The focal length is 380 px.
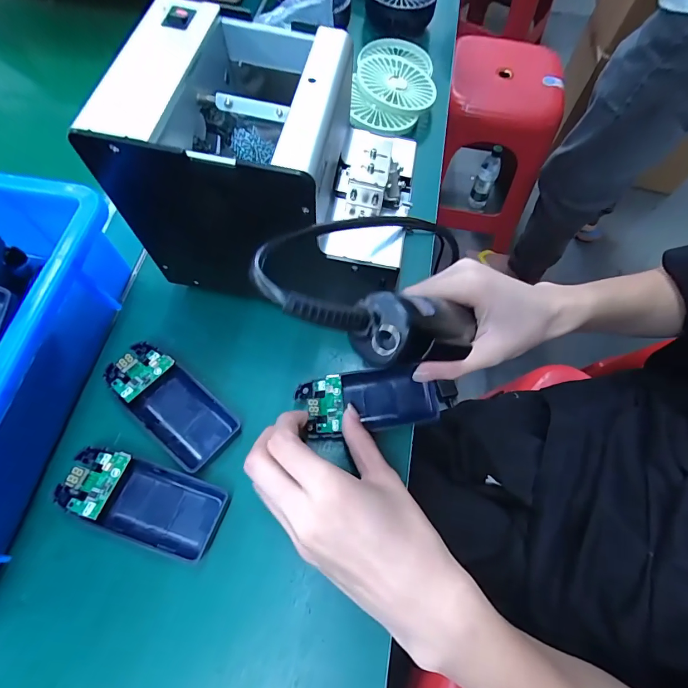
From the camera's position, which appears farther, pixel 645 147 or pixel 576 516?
pixel 645 147

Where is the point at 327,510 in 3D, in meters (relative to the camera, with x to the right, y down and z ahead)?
(-0.007, 0.086, 0.199)

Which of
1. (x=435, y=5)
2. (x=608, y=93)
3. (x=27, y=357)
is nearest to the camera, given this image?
(x=27, y=357)

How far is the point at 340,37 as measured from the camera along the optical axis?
0.240 metres

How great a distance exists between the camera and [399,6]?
45.6 centimetres

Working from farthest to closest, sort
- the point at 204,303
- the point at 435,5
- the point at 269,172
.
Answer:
the point at 435,5 → the point at 204,303 → the point at 269,172

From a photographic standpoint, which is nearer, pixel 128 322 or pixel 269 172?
pixel 269 172

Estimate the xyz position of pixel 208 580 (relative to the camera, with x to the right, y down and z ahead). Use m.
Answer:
(-0.084, 0.150, 0.250)

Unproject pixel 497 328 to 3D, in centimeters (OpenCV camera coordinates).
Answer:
(11.0, -1.1, 26.3)

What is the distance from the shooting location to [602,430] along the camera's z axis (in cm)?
35.1

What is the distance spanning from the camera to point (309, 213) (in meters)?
0.216

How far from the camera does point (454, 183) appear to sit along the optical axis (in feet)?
4.248

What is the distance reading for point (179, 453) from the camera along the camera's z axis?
0.269 meters

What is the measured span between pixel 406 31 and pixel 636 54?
0.393 meters

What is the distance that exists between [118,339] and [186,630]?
8.37 inches

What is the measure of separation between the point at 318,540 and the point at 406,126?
1.285 feet

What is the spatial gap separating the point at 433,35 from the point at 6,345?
59.7 cm

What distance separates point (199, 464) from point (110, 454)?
5.7 centimetres

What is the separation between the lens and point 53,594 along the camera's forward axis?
0.818 feet

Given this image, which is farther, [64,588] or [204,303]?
[204,303]

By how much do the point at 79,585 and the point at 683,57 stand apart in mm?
900

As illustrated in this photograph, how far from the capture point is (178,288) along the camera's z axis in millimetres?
324

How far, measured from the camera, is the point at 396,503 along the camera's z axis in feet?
0.712
